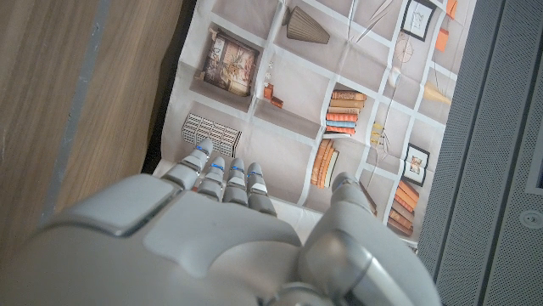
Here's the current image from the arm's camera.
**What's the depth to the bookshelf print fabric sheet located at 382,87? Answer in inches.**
22.4 inches

